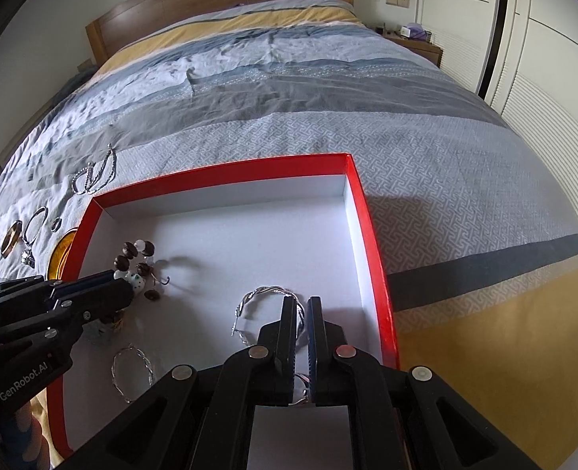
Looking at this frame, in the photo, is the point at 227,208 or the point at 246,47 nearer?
the point at 227,208

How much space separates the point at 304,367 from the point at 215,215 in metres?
0.115

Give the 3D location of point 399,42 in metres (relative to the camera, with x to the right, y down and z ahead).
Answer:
(0.610, -1.112, 0.972)

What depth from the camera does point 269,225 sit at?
0.161m

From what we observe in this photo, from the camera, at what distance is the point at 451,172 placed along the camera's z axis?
6.77 inches

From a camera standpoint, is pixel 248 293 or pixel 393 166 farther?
pixel 393 166

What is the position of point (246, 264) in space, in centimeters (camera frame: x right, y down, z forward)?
(-2.6, 1.8, 14.9)

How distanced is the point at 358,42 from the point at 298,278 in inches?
26.18

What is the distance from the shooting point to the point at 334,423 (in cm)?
9.4

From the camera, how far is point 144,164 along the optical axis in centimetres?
22.0

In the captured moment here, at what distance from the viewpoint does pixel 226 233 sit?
0.162 metres

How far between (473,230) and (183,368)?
188 mm

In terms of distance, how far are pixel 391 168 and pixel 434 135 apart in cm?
8.3

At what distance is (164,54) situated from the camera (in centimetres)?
69.7

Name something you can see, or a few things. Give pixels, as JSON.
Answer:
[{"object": "twisted silver wire bangle", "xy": [264, 294]}]

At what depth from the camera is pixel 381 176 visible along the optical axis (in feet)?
0.571

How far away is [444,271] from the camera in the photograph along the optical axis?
12.7 cm

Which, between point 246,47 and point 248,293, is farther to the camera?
point 246,47
